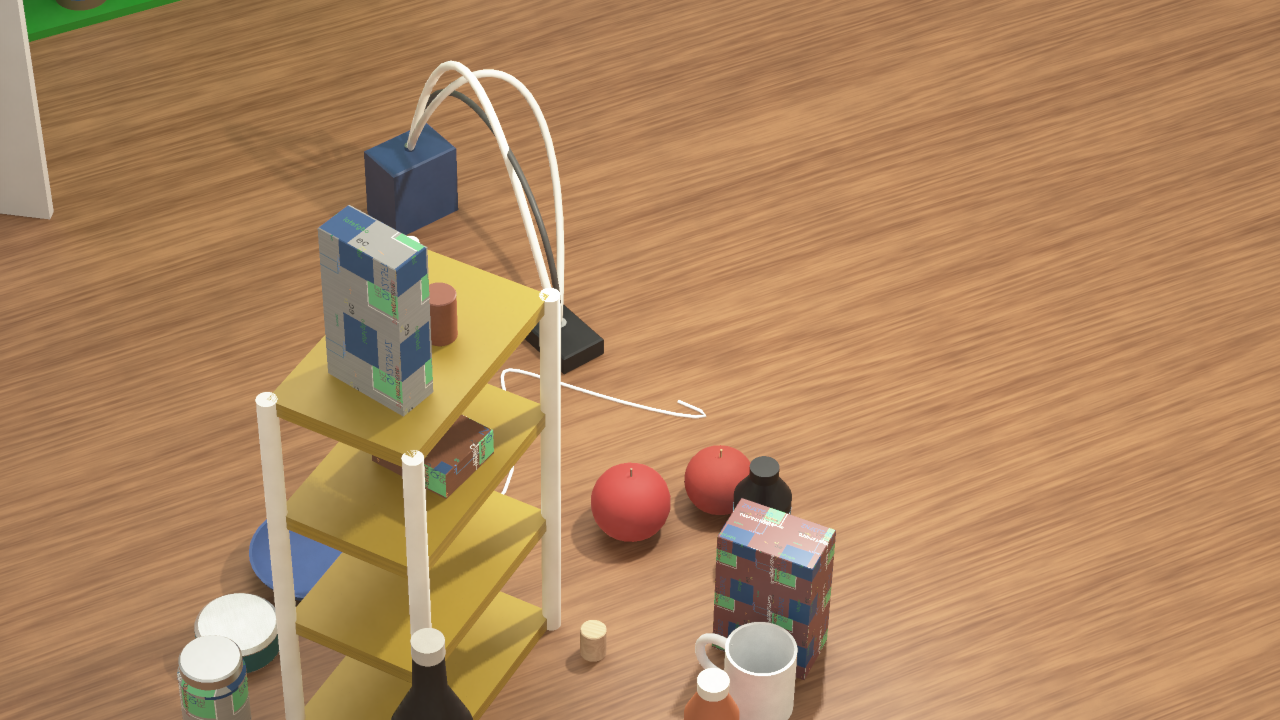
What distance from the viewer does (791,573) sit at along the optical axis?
118.84 inches

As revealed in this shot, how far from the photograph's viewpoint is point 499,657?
3106 millimetres

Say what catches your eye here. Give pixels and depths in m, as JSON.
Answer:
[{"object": "can", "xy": [242, 626], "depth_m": 3.106}, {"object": "mug", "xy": [757, 669], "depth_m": 3.102}]

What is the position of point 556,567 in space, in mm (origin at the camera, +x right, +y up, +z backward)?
(-83, -205, -3095)

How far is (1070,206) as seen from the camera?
3.653 metres

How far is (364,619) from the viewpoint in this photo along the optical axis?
9.673 feet

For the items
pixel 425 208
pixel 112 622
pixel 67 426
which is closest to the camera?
pixel 112 622

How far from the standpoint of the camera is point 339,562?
3.001 m

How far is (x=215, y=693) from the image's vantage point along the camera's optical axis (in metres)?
2.966

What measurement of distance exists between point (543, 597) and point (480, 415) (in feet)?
0.868

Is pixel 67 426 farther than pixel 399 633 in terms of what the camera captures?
Yes

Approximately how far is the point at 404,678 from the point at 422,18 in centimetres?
122.3

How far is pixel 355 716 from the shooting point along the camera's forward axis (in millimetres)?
3048

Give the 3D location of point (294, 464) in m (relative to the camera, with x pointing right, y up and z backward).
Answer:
(-0.367, -0.111, -3.323)

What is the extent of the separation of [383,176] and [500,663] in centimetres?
69.2

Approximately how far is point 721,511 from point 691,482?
0.143 feet

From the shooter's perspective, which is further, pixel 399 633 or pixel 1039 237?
pixel 1039 237

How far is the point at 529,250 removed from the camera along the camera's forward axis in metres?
3.581
